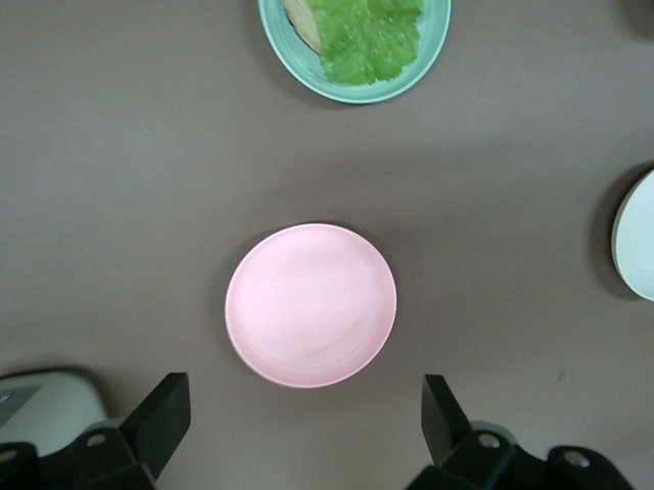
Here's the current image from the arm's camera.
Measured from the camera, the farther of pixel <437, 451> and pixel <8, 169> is pixel <8, 169>.
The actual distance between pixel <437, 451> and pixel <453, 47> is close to 44.6 cm.
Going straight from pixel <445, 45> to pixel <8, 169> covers 48.1 cm.
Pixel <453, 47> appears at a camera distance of 44.5 cm.
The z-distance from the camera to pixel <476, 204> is 49.1 cm.
